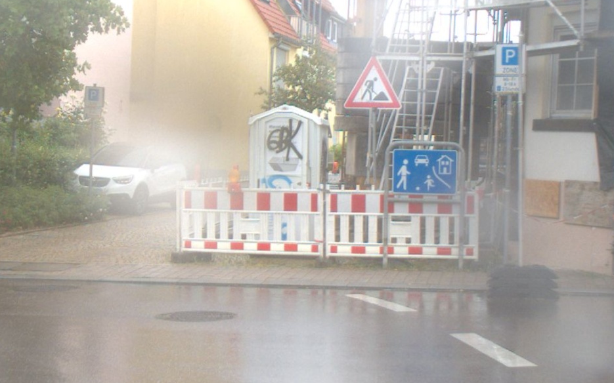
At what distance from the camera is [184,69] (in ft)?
136

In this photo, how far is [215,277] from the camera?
14.2m

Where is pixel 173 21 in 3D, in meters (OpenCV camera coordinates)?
(-5.24, -6.36, 41.41)

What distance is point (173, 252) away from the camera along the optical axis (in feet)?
56.3

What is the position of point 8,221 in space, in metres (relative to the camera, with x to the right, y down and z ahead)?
(-5.40, 0.52, 19.19)

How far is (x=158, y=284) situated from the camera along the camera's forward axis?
1349 centimetres

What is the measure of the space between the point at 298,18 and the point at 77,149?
19.7m

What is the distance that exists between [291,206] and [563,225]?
3885 millimetres

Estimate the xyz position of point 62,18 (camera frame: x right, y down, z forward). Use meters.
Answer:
(-4.18, -2.82, 18.03)

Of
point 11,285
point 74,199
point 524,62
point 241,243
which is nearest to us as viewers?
point 11,285

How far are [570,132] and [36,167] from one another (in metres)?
13.1

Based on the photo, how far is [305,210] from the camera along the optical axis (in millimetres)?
15131

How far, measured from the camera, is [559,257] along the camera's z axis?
1506 centimetres

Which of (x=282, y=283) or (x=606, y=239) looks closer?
(x=282, y=283)

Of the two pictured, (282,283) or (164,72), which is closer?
(282,283)

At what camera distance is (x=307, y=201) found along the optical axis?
15.1 m

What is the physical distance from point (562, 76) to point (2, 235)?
10.1 m

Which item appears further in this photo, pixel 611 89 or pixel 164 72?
pixel 164 72

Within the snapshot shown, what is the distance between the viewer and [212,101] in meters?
41.1

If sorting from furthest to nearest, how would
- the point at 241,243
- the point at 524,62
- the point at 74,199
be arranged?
the point at 74,199, the point at 241,243, the point at 524,62

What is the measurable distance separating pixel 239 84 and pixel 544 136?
1037 inches

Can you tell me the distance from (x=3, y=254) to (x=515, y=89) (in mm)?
8132

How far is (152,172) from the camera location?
2561 cm
